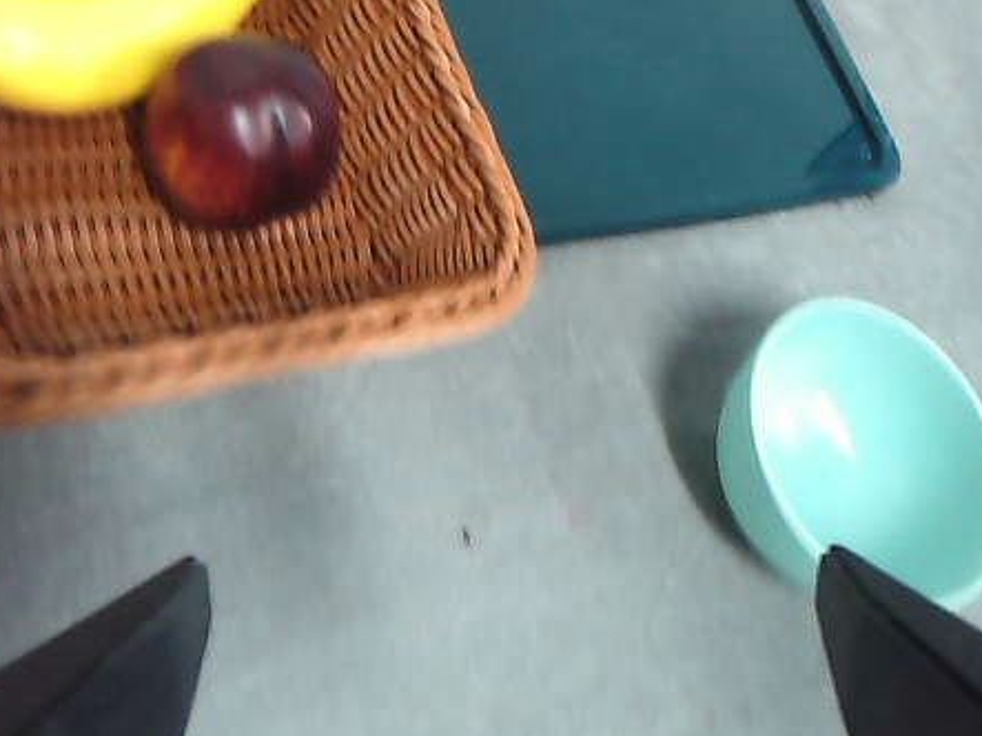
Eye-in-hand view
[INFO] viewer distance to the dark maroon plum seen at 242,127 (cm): 30.5
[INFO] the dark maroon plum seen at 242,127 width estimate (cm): 6.6
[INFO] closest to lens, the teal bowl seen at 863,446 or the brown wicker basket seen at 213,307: brown wicker basket
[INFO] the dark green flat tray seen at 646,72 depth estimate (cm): 49.0
